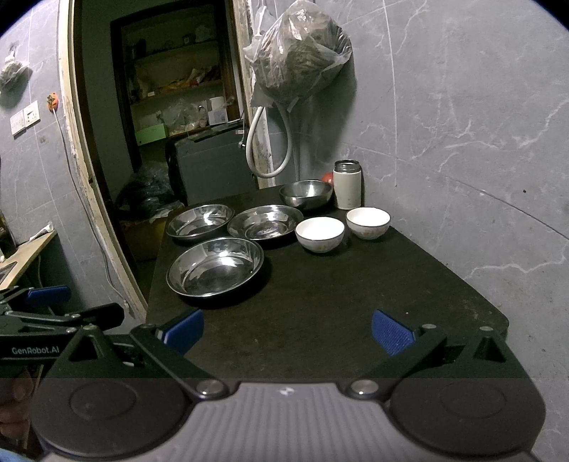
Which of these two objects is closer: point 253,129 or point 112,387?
point 112,387

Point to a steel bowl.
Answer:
(306, 194)

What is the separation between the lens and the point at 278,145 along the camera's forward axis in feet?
3.13

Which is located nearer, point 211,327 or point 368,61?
point 211,327

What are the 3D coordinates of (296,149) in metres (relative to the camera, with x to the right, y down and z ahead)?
(0.023, -0.374, 0.953)

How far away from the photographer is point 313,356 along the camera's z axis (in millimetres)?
284

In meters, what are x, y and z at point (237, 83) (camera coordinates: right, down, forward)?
(-0.410, -1.277, 1.730)

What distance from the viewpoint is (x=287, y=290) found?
1.271 ft

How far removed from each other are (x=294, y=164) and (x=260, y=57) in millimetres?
515

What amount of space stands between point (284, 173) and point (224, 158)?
1.322ft

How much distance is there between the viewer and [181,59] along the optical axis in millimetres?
1547

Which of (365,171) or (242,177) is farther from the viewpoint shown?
(242,177)

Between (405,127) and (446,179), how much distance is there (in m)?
0.12

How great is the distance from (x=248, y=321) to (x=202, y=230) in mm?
320

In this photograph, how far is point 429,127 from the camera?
341 millimetres

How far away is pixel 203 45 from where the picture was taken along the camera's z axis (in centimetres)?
154.4

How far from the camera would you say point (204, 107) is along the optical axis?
71.04 inches

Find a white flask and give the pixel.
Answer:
[347, 184]

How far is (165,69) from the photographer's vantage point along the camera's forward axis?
5.067ft
